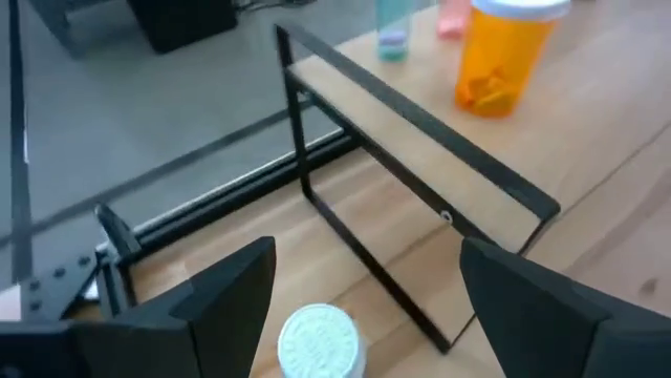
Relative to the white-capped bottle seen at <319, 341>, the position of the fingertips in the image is higher.
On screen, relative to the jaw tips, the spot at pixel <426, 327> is lower.
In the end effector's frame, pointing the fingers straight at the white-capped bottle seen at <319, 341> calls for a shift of 0.8 inches left and 2.9 inches down.
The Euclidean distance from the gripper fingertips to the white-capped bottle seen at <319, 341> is 3.4 inches.
